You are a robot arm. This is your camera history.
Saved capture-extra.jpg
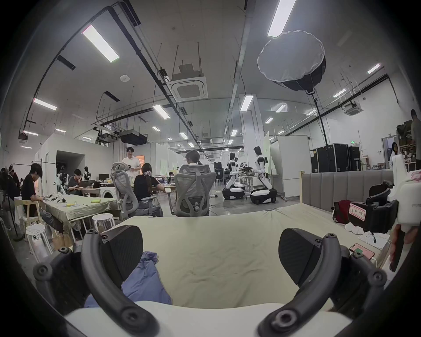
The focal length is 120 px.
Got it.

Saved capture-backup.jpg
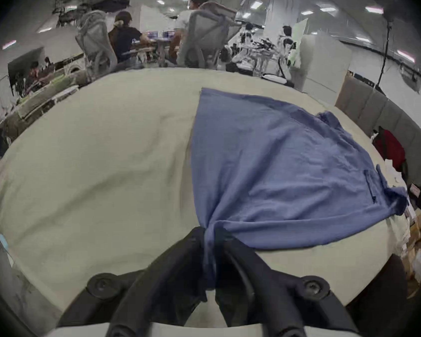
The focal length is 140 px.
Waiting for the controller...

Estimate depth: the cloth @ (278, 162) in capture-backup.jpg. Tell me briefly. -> About 0.21 metres.
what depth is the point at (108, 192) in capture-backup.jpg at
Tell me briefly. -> Somewhere near 0.14 metres.
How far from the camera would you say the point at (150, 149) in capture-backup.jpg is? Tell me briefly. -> 0.21 metres or so.
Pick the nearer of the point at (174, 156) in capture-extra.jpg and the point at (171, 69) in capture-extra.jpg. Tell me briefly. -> Should be the point at (171, 69) in capture-extra.jpg.
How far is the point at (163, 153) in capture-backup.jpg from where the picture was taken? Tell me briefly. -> Around 0.20 metres.
